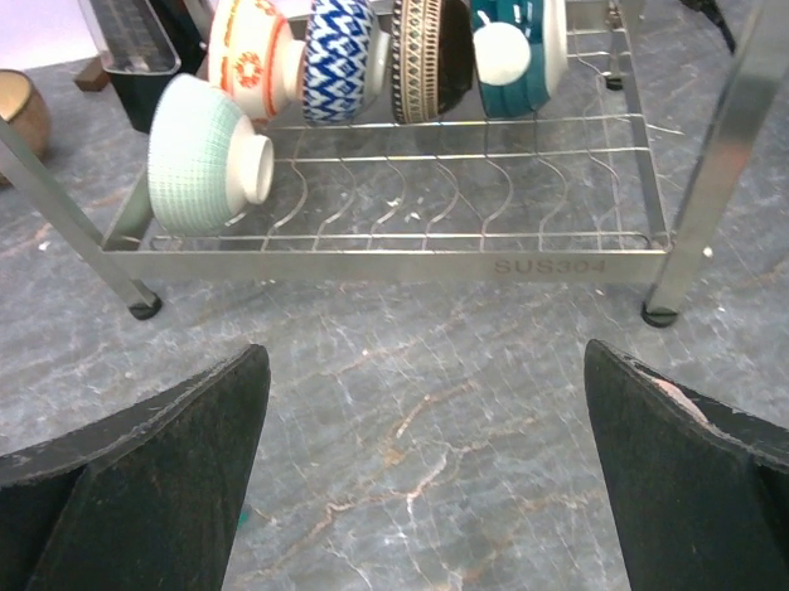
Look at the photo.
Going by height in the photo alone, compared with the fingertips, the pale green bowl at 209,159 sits higher.
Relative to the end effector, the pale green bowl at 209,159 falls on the left.
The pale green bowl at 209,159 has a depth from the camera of 34.7 cm.
